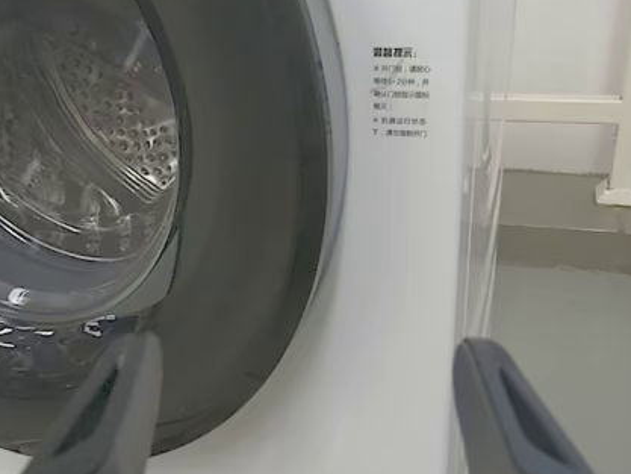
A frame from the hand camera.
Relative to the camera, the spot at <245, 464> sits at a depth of 512 mm.
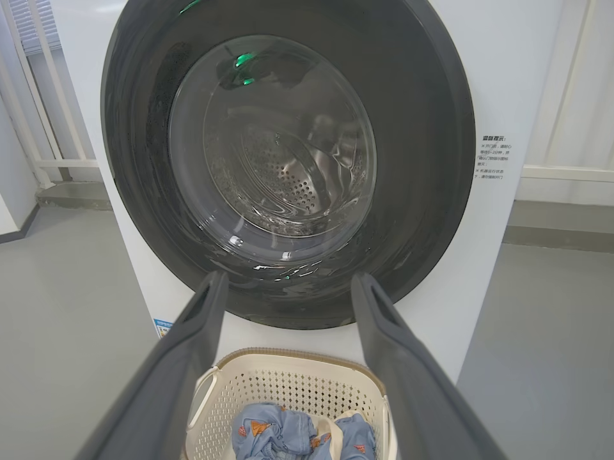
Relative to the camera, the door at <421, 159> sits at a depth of 326 mm.
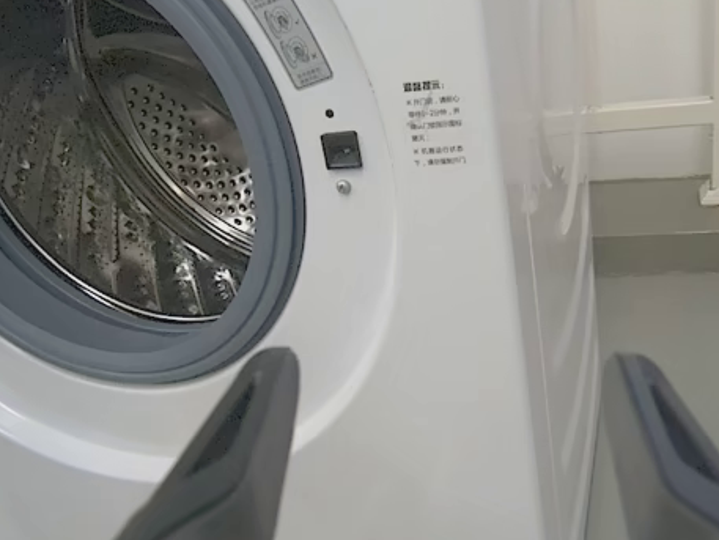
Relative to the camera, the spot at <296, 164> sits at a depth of 455 mm.
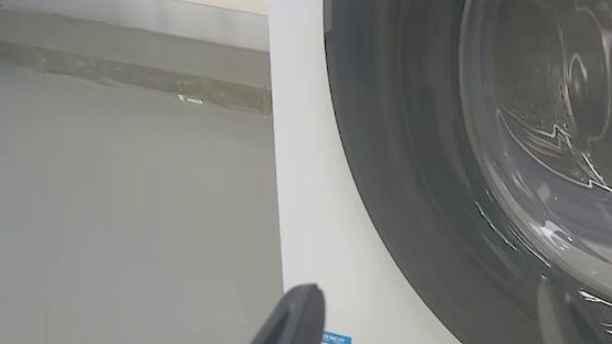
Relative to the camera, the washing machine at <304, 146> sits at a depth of 459 mm.
